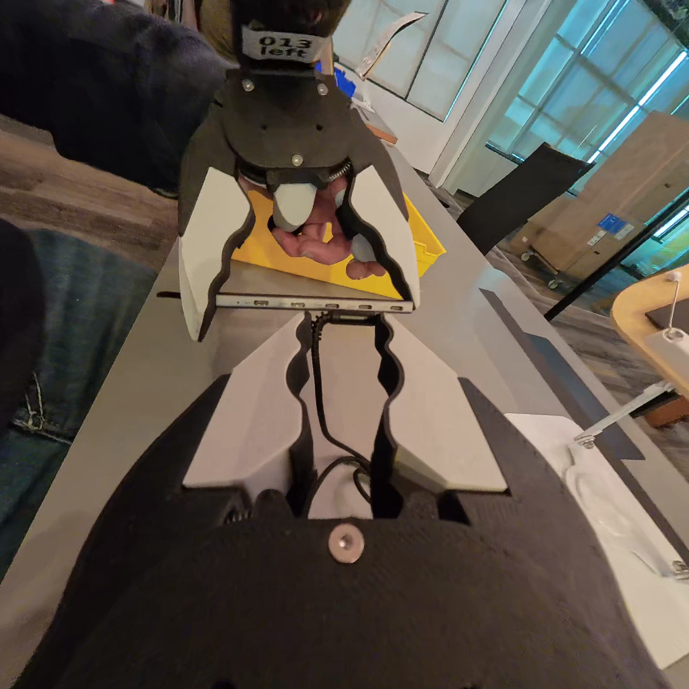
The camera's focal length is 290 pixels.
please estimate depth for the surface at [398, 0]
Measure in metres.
approximately 3.503 m
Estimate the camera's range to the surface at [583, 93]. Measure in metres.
approximately 4.256 m
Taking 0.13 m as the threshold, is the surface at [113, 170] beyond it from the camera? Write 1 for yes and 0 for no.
1
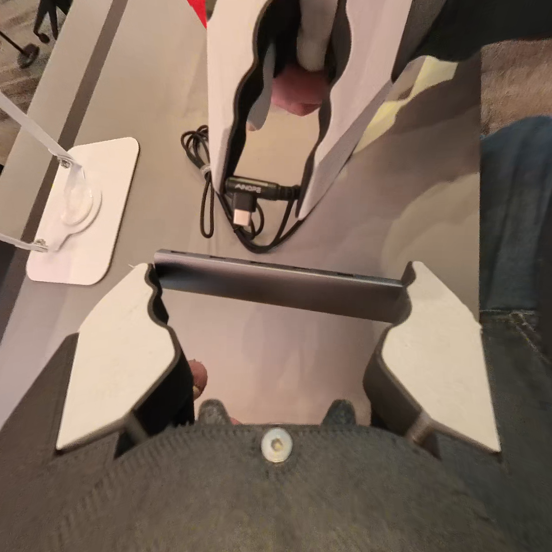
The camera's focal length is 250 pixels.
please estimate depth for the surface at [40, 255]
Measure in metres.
approximately 0.375 m
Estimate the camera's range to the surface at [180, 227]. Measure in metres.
approximately 0.307 m
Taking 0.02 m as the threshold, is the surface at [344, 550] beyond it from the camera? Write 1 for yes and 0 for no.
1
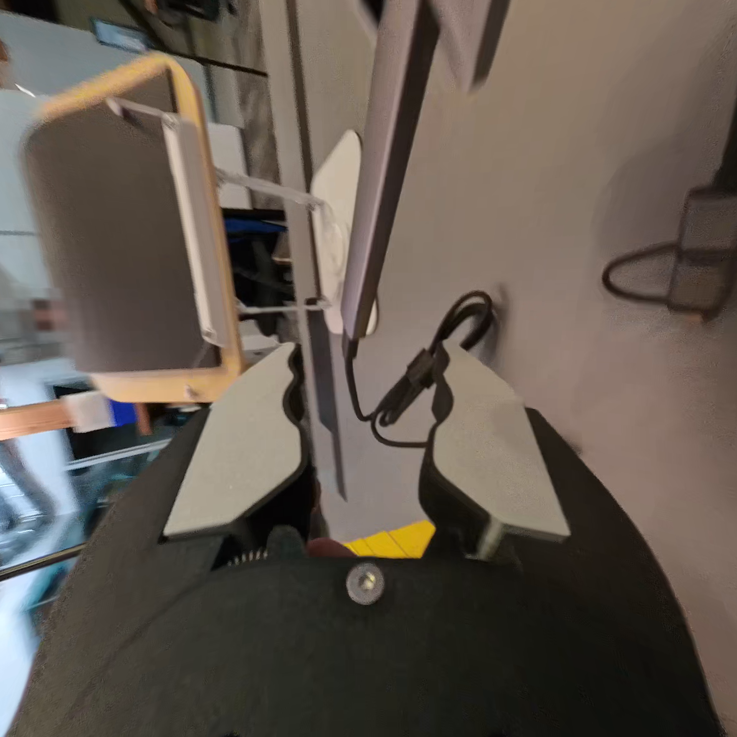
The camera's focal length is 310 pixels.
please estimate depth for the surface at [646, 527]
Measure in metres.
approximately 0.157 m
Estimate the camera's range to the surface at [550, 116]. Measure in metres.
approximately 0.163 m
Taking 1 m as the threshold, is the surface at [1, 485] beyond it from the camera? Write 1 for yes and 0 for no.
1
